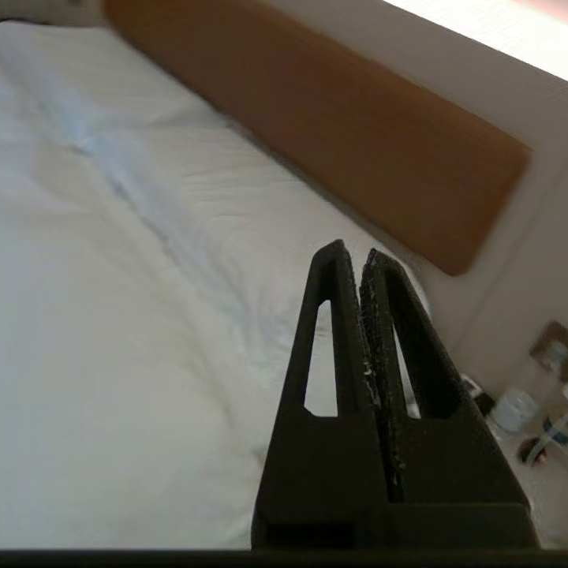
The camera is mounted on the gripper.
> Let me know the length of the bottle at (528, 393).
21.1cm
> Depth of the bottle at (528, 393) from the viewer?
101.1cm
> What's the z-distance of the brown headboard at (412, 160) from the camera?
109.4cm
